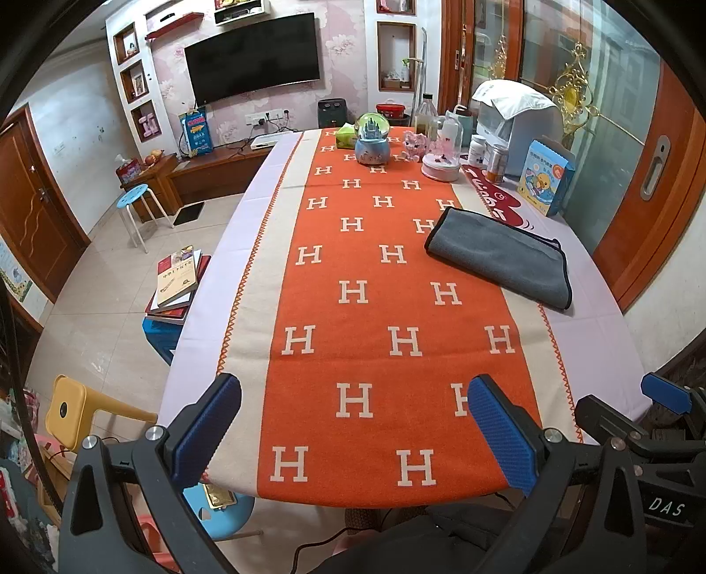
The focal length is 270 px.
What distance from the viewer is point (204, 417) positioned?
7.8 centimetres

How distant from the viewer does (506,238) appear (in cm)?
49.4

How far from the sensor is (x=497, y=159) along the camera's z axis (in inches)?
23.64

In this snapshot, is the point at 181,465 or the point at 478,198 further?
the point at 478,198

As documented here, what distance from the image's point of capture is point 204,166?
184.6cm

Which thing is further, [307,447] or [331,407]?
[331,407]

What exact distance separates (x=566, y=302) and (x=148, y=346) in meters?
1.806

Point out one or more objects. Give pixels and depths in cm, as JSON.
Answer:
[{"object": "snow globe", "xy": [372, 139], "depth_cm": 66.5}, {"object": "orange runner", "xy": [375, 310], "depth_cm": 41.3}, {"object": "pink dish", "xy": [439, 166], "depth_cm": 62.7}, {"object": "towel", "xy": [501, 255], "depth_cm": 45.8}, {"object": "duck box", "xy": [544, 177], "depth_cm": 52.1}]

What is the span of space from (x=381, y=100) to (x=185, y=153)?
6.125 ft

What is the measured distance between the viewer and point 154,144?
5.923 feet

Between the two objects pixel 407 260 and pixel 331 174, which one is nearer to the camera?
pixel 407 260

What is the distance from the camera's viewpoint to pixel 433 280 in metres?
0.443

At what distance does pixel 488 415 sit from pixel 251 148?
233.4 cm

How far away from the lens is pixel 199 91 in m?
1.552

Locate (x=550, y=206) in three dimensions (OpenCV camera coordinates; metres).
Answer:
(0.525, -0.245, 0.544)

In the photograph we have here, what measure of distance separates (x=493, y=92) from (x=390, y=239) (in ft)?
2.144

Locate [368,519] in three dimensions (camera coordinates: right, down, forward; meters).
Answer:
(0.059, 0.774, 0.722)

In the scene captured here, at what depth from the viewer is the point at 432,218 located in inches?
21.69
